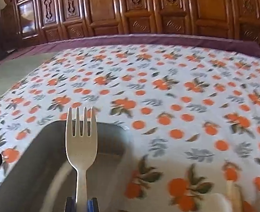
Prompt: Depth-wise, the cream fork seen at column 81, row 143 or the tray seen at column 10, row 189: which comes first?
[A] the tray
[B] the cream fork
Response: B

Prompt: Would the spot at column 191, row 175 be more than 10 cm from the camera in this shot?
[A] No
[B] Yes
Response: B

